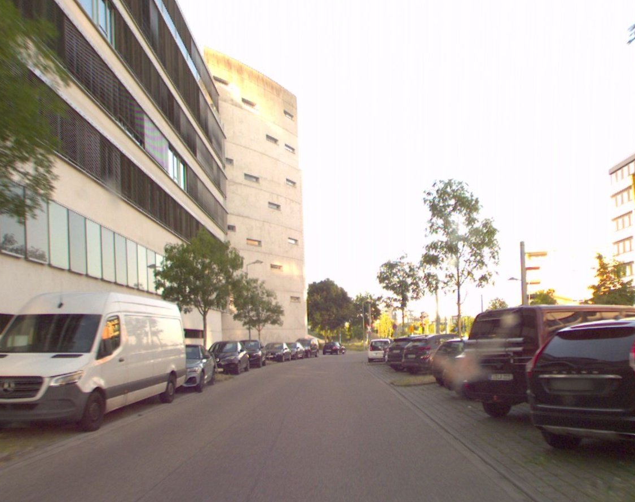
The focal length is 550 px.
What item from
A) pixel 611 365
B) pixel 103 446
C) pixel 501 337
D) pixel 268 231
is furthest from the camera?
pixel 268 231

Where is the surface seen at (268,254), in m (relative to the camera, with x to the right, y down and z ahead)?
(-4.97, 0.47, 56.31)

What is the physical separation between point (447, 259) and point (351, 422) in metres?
10.5

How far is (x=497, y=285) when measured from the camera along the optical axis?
770 inches

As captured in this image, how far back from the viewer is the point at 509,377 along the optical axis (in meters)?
8.84

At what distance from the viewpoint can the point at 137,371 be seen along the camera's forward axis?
11229 millimetres

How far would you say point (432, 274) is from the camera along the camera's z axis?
19040mm

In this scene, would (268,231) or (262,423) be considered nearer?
(262,423)

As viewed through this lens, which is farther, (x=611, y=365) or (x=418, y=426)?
(x=418, y=426)

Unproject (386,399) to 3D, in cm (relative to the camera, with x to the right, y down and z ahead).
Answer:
(174, 369, 1338)

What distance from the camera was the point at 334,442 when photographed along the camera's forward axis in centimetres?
776

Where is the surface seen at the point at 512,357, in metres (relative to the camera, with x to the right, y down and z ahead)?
(3.21, 1.73, 8.80)

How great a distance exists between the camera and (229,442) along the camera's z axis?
26.0ft

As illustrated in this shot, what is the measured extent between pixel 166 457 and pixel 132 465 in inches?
21.6

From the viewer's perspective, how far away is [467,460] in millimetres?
6488

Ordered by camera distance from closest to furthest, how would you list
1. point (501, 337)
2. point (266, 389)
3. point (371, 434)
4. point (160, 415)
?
point (371, 434) → point (501, 337) → point (160, 415) → point (266, 389)

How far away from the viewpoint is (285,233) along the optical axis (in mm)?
59261

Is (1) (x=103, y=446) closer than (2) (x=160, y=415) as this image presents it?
Yes

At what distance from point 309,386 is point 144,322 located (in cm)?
691

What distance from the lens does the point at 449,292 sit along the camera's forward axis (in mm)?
19698

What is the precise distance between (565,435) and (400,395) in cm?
750

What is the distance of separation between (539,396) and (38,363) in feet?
24.9

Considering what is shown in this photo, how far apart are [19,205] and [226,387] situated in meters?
11.5
